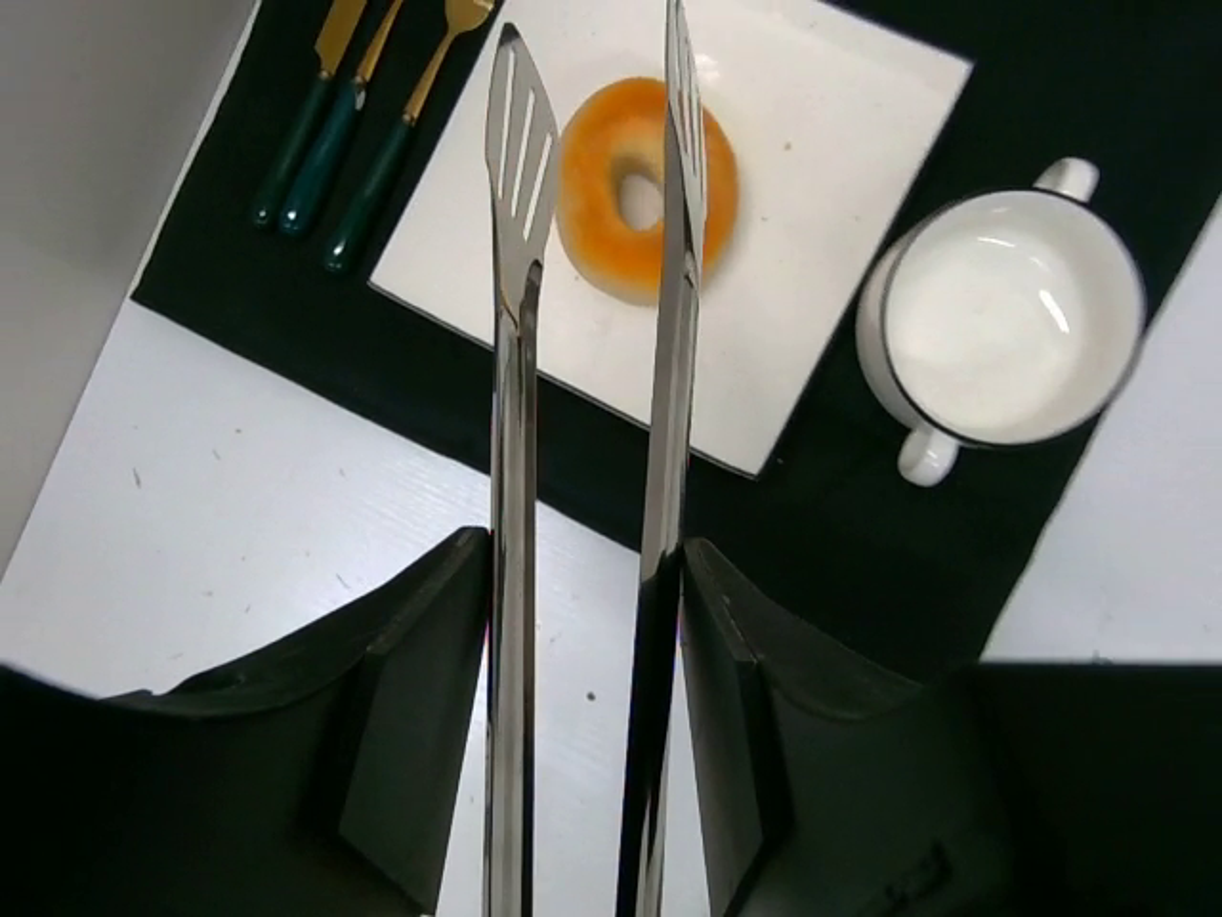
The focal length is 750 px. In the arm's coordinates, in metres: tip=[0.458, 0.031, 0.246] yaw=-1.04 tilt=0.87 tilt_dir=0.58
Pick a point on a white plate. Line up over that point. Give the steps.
White plate: pixel (829, 104)
Spot straight below the gripper: (629, 494)
Gap right in the picture ≈ 0.092 m
Gap up in the picture ≈ 0.183 m
Picture right, in the arm's axes = (cos(yaw), sin(yaw)) = (cos(-1.04), sin(-1.04)) = (0.506, -0.862)
Picture up, in the arm's axes = (-sin(yaw), cos(yaw)) = (0.862, 0.506)
Move = gap right · picture right + gap up · picture up = 0.092 · (0.506, -0.862) + 0.183 · (0.862, 0.506) = (0.204, 0.013) m
New position = tip + move = (0.458, 0.031) + (0.204, 0.013) = (0.662, 0.044) m
Distance to move = √(0.204² + 0.013²) = 0.204 m
Lined up before the move (within 0.02 m)? 0.204 ≥ 0.02, so no
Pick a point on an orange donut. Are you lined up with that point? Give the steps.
Orange donut: pixel (613, 134)
Spot straight below the gripper: (629, 494)
Gap right in the picture ≈ -0.006 m
Gap up in the picture ≈ 0.158 m
Picture right, in the arm's axes = (cos(yaw), sin(yaw)) = (cos(-1.04), sin(-1.04)) = (0.506, -0.862)
Picture up, in the arm's axes = (-sin(yaw), cos(yaw)) = (0.862, 0.506)
Move = gap right · picture right + gap up · picture up = -0.006 · (0.506, -0.862) + 0.158 · (0.862, 0.506) = (0.133, 0.085) m
New position = tip + move = (0.458, 0.031) + (0.133, 0.085) = (0.591, 0.116) m
Distance to move = √(0.133² + 0.085²) = 0.158 m
Lined up (within 0.02 m)? 0.158 ≥ 0.02, so no
